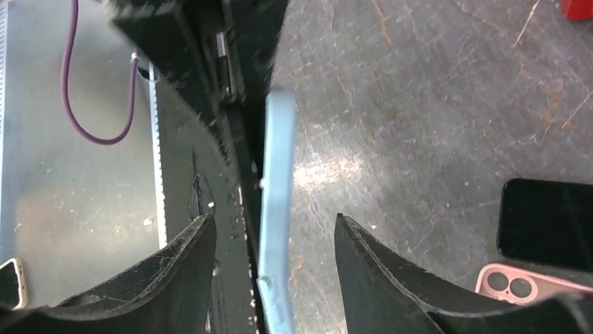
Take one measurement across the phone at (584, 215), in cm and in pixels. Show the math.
Real span ≈ 7.1 cm
Edges: (580, 270), (587, 184)
Span in the image = √((587 − 580)² + (270 − 184)²) = 86 px
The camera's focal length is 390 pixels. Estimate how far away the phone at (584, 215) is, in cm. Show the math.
Distance = focal length × real span / span in the image = 390 × 7.1 / 86 = 32.2 cm
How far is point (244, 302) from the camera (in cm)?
44.1
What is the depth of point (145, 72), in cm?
56.6
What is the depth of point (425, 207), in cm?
37.9
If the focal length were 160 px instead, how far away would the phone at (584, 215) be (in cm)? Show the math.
Distance = focal length × real span / span in the image = 160 × 7.1 / 86 = 13.2 cm
